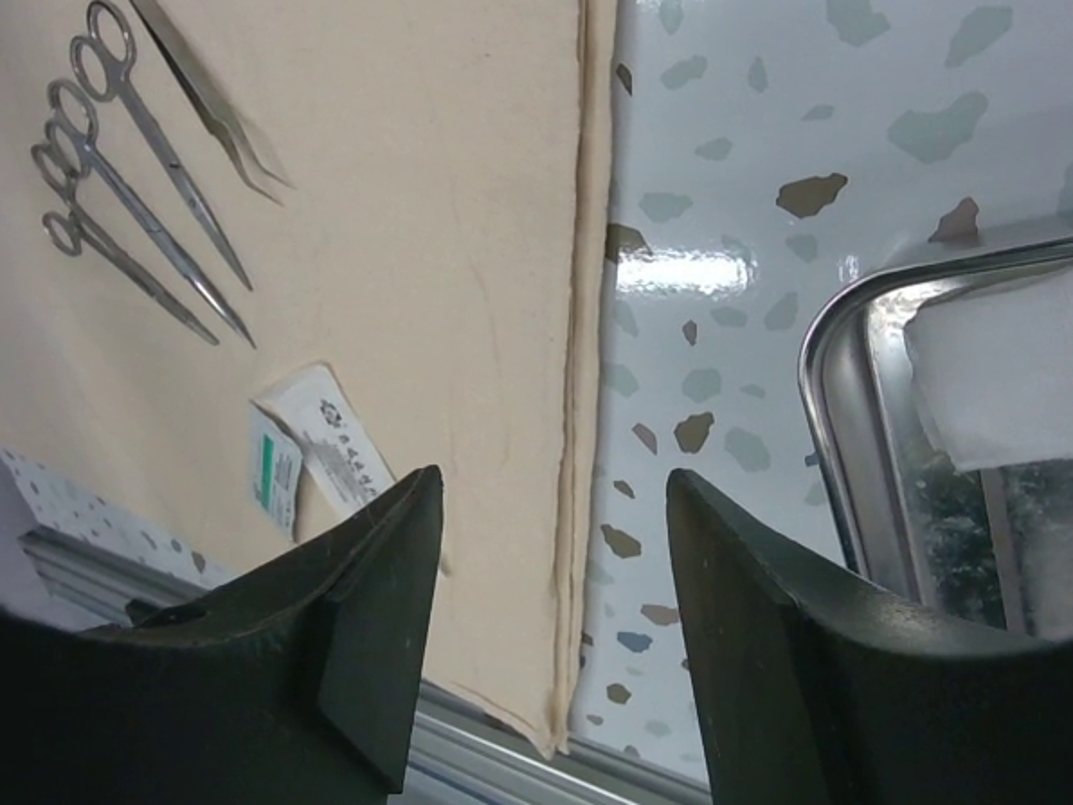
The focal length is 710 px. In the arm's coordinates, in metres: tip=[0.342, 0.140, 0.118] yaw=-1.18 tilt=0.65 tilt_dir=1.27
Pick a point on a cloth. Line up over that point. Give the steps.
Cloth: at (1016, 361)
Going straight down, the gripper lands at: (720, 323)
Error right in the picture: about 0.083 m
Error up in the picture: about 0.009 m, after correcting for the viewing angle (in raw pixels, the point is below the landing spot)
Picture right, in the arm's axes = (cos(yaw), sin(yaw)) = (cos(-1.18), sin(-1.18)) = (0.381, -0.925)
Picture up, in the arm's axes = (-sin(yaw), cos(yaw)) = (0.925, 0.381)
Move = error right * picture right + error up * picture up = 0.083 * (0.381, -0.925) + 0.009 * (0.925, 0.381) = (0.040, -0.073) m
Goal = tip + move = (0.342, 0.140) + (0.040, -0.073) = (0.382, 0.067) m
Length of the move = sqrt(0.040^2 + (-0.073)^2) = 0.083 m
Lined up before moving (within 0.02 m)? 0.083 >= 0.02, so no
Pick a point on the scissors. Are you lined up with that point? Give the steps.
Scissors: at (116, 65)
Going straight down, the gripper lands at: (720, 323)
Error right in the picture: about -0.285 m
Error up in the picture: about 0.073 m
Picture right, in the arm's axes = (cos(yaw), sin(yaw)) = (cos(-1.18), sin(-1.18)) = (0.381, -0.925)
Picture up, in the arm's axes = (-sin(yaw), cos(yaw)) = (0.925, 0.381)
Move = error right * picture right + error up * picture up = -0.285 * (0.381, -0.925) + 0.073 * (0.925, 0.381) = (-0.041, 0.291) m
Goal = tip + move = (0.342, 0.140) + (-0.041, 0.291) = (0.301, 0.431) m
Length of the move = sqrt((-0.041)^2 + 0.291^2) = 0.294 m
Lined up (within 0.02 m)? 0.294 >= 0.02, so no
